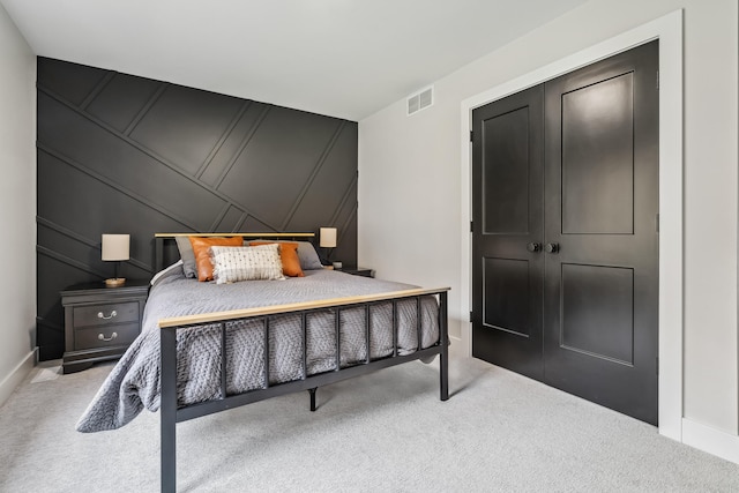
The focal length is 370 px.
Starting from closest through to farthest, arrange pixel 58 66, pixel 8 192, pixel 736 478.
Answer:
pixel 736 478
pixel 8 192
pixel 58 66

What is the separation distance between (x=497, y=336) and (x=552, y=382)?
0.51 metres

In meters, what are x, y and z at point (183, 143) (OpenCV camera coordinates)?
(-1.80, -0.99, 3.54)

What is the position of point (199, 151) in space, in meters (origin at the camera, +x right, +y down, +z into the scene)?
(-1.68, -0.93, 3.62)

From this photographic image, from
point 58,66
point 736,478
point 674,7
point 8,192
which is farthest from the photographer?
point 58,66

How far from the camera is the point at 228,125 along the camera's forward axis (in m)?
3.75

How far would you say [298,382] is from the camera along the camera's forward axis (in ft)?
5.81

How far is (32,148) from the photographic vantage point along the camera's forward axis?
2.91m

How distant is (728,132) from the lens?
1.70 m

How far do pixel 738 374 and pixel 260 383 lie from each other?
221cm

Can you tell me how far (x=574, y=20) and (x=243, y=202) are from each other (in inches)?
126

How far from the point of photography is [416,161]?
370 cm

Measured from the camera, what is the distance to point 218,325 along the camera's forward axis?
160 cm

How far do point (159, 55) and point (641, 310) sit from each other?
150 inches

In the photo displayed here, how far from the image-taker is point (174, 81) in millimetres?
3434

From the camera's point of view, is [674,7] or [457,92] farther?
[457,92]

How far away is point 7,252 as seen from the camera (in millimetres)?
2410

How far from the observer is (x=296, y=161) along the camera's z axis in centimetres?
418

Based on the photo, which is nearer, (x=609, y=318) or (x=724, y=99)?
(x=724, y=99)

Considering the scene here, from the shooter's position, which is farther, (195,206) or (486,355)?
(195,206)

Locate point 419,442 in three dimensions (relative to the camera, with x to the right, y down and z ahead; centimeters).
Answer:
(25, 98, 183)

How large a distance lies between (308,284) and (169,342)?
114 cm

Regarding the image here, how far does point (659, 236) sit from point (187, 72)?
3703mm
